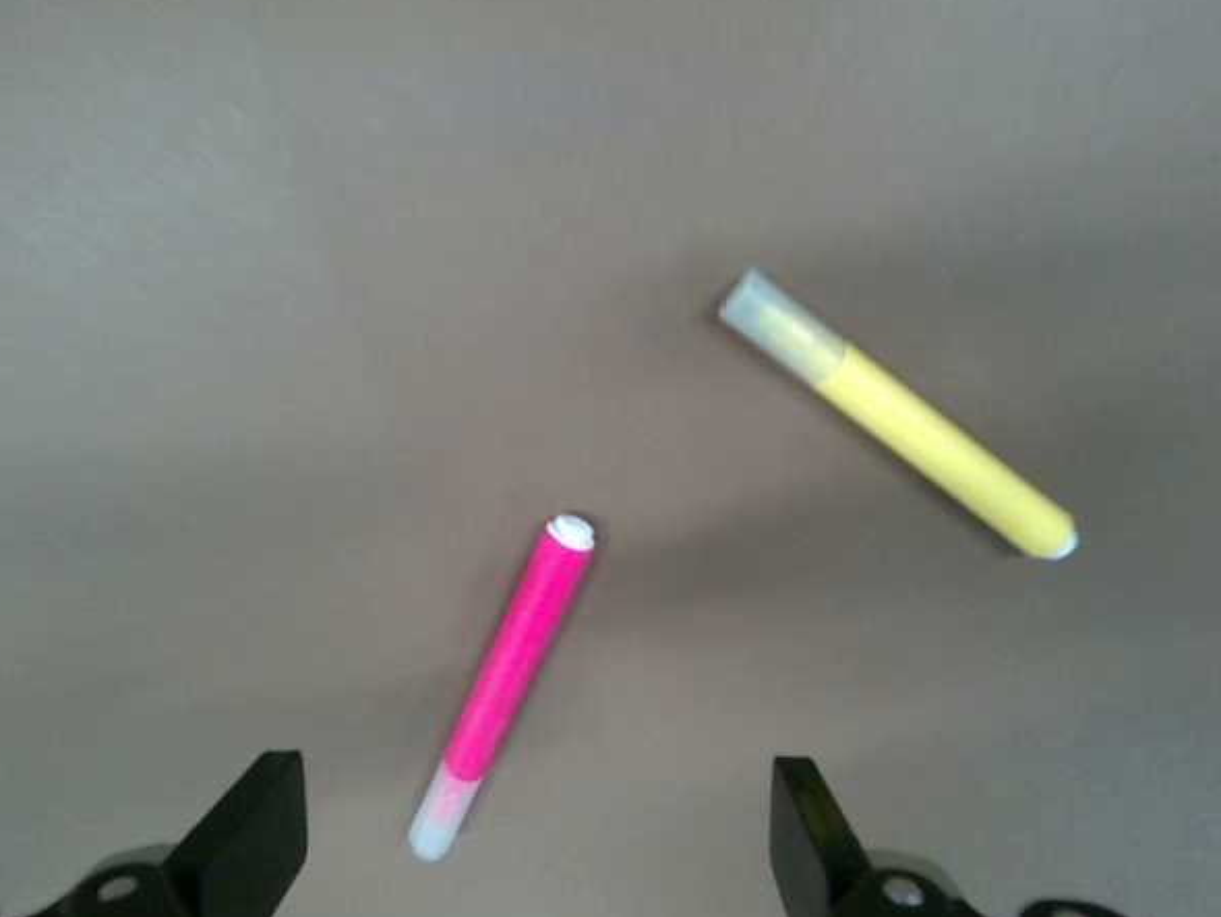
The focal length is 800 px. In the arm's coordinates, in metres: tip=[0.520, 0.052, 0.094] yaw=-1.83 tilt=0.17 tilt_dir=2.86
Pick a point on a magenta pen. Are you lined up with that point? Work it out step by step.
Magenta pen: at (563, 549)
Where the gripper would land: (562, 593)
Error right in the image ≈ 0.001 m
Error up in the image ≈ 0.015 m
Image right, in the arm's axes = (cos(yaw), sin(yaw)) = (cos(-1.83), sin(-1.83)) = (-0.256, -0.967)
Image up, in the arm's axes = (-sin(yaw), cos(yaw)) = (0.967, -0.256)
Move = error right × image right + error up × image up = 0.001 × (-0.256, -0.967) + 0.015 × (0.967, -0.256) = (0.014, -0.005) m
Goal = tip + move = (0.520, 0.052) + (0.014, -0.005) = (0.534, 0.047) m
Length of the move = √(0.014² + (-0.005)²) = 0.015 m
Lined up (within 0.02 m)? 0.015 < 0.02, so yes
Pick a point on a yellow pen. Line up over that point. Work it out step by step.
Yellow pen: at (756, 311)
Where the gripper would land: (562, 593)
Error right in the image ≈ 0.057 m
Error up in the image ≈ 0.085 m
Image right, in the arm's axes = (cos(yaw), sin(yaw)) = (cos(-1.83), sin(-1.83)) = (-0.256, -0.967)
Image up, in the arm's axes = (-sin(yaw), cos(yaw)) = (0.967, -0.256)
Move = error right × image right + error up × image up = 0.057 × (-0.256, -0.967) + 0.085 × (0.967, -0.256) = (0.068, -0.077) m
Goal = tip + move = (0.520, 0.052) + (0.068, -0.077) = (0.588, -0.025) m
Length of the move = √(0.068² + (-0.077)²) = 0.103 m
Lined up to begin with (within 0.02 m)? 0.103 ≥ 0.02, so no
